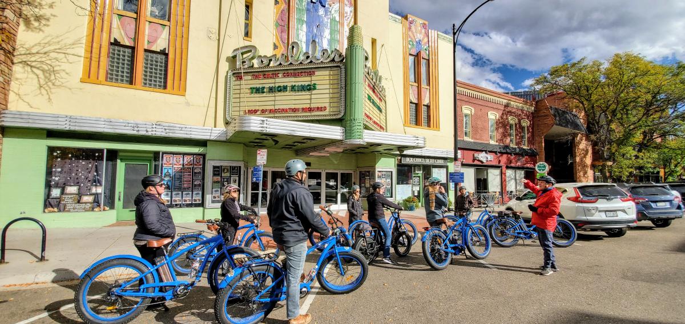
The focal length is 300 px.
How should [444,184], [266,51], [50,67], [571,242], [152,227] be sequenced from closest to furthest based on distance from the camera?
[152,227]
[571,242]
[50,67]
[266,51]
[444,184]

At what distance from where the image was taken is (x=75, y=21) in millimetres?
10406

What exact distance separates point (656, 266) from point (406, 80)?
13.7 metres

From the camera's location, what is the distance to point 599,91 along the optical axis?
66.8 feet

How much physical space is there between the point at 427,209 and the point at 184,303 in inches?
194

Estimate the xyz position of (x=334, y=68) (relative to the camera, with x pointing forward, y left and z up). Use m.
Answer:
(12.30, 0.34, 3.88)

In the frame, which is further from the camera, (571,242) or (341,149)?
(341,149)

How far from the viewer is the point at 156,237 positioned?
3.91 meters

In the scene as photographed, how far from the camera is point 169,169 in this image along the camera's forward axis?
1132cm

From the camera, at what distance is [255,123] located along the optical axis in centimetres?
1016

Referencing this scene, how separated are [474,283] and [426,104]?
48.9 feet

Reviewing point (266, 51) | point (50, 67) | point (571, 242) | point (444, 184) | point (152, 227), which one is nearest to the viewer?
point (152, 227)

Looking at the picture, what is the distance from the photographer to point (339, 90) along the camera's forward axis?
1213 cm

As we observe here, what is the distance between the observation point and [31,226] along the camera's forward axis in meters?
9.40

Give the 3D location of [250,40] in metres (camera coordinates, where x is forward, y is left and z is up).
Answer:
(12.90, 3.97, 5.28)

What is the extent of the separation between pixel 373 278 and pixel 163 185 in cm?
366

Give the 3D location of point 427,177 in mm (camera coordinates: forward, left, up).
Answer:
(18016, -5130, -916)

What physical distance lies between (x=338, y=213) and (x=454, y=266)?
29.6 ft

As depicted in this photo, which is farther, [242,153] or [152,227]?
[242,153]

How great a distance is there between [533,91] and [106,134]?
97.0 feet

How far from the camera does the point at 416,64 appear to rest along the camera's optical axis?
59.5 feet

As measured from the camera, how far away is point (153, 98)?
11094mm

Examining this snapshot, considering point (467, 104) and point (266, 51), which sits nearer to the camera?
point (266, 51)
